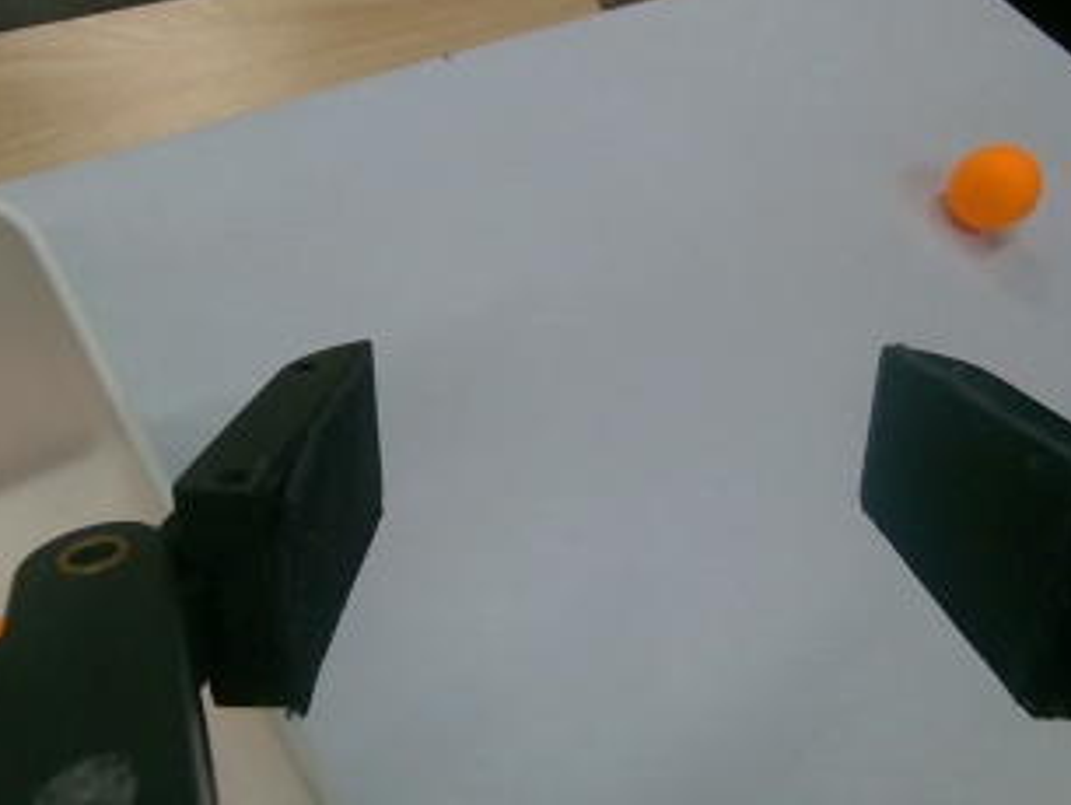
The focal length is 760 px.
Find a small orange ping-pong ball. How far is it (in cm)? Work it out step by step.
Position in the image: (995, 183)
Edge pixels: (994, 145), (994, 229)
Apparent size = 229 - 145 = 84 px
True size: about 3.9 cm
Depth = focal length * true size / apparent size = 760 * 3.9 / 84 = 35.3 cm
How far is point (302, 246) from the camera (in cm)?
28.5
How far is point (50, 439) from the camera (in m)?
0.212
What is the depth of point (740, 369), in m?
0.302
